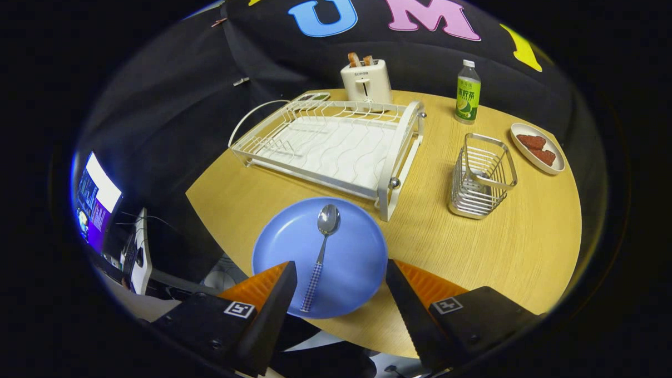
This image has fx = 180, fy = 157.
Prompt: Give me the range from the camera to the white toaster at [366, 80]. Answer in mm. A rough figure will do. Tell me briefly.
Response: About 370 millimeters from the camera.

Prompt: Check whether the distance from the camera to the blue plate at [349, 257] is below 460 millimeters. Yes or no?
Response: Yes

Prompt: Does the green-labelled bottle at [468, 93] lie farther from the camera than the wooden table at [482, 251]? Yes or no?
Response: Yes

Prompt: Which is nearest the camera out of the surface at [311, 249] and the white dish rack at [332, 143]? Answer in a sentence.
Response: The surface at [311, 249] is in front.

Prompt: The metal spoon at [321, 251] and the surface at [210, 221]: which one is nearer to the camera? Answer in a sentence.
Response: The metal spoon at [321, 251] is closer.

